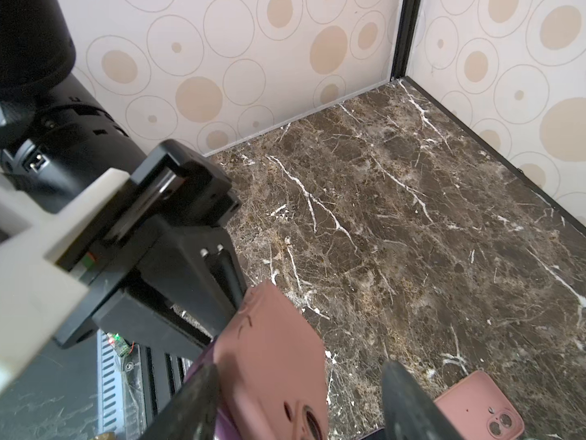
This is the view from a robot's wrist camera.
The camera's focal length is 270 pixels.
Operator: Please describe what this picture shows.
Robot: A black robotic gripper and a pink object with round openings are seen over a dark brown marbled surface, with another pink item resting nearby and circle-patterned panels behind.
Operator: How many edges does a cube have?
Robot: Twelve edges
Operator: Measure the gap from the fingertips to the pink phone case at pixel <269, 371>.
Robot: 2.3 cm
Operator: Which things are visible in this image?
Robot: Robotic gripper, pink phone cases, marbled surface, patterned panels
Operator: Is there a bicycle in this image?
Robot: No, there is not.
